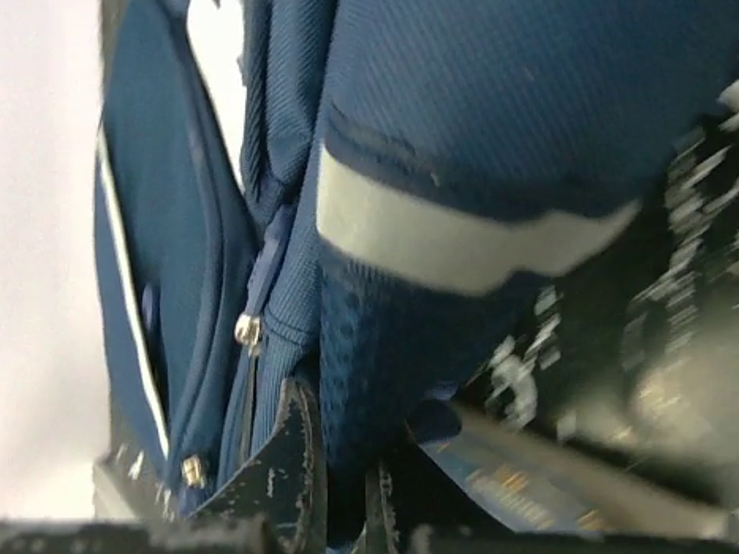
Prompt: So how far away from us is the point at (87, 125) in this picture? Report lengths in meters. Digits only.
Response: 0.56

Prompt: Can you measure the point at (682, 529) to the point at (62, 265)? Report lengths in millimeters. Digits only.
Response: 569

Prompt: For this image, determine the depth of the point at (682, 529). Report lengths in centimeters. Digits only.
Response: 21

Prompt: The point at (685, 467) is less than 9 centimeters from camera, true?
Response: no

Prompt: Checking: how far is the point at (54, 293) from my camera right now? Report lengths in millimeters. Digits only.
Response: 606

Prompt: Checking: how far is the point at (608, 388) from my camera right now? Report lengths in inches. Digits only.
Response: 9

